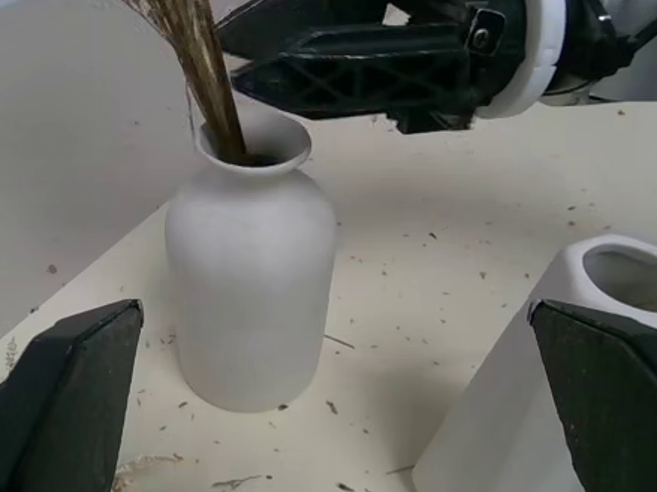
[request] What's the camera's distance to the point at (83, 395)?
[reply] It's about 7.2 centimetres away.
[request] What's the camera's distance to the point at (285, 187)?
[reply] It's about 22.7 centimetres away.
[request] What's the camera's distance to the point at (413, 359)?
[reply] It's about 32.5 centimetres away.
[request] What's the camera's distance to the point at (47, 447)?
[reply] It's about 6.1 centimetres away.
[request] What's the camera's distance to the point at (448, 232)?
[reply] It's about 41.2 centimetres away.
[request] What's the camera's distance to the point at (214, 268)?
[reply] It's about 23.1 centimetres away.
